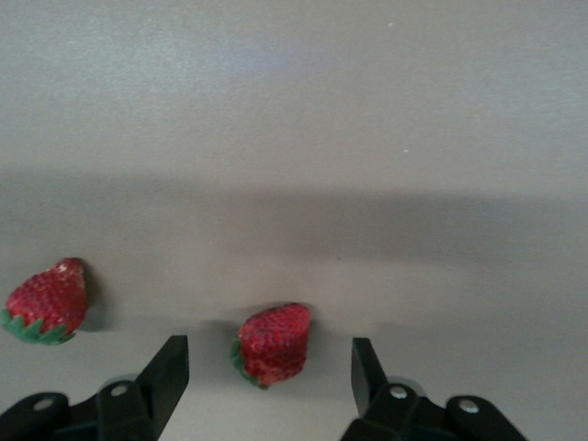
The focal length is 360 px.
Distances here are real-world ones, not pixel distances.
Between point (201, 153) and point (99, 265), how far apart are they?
0.241 feet

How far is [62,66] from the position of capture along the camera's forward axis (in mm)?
148

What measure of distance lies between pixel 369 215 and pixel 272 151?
0.052 meters

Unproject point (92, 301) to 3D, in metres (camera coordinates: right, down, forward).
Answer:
(-0.099, 0.039, 0.172)

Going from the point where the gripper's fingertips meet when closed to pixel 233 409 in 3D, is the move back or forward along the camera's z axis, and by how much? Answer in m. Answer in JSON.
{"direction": "forward", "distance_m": 0.019}

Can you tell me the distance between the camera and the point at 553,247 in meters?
0.161

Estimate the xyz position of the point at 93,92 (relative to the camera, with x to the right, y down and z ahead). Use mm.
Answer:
(-87, -55, 150)

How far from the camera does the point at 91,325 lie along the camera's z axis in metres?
0.175

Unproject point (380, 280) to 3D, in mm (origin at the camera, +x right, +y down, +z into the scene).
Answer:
(40, 28, 167)

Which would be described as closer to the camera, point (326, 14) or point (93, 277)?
point (326, 14)

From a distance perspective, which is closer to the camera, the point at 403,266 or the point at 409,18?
the point at 409,18

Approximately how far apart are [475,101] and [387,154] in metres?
0.042

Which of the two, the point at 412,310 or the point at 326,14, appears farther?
the point at 412,310

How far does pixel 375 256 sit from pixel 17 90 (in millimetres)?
172

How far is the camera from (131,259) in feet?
0.547

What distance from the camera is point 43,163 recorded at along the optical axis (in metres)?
0.157

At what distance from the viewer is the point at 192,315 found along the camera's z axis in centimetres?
17.2

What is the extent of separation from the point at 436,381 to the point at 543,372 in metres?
0.053

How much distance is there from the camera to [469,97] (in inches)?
5.82

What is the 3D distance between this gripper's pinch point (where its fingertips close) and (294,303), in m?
0.024

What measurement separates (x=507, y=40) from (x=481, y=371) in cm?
15.2

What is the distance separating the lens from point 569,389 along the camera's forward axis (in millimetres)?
176

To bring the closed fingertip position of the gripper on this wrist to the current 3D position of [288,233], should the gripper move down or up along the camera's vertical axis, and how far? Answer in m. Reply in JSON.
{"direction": "up", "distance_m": 0.054}

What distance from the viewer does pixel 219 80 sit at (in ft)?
0.486

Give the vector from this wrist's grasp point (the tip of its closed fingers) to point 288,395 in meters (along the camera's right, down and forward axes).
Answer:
(0.007, 0.029, 0.017)
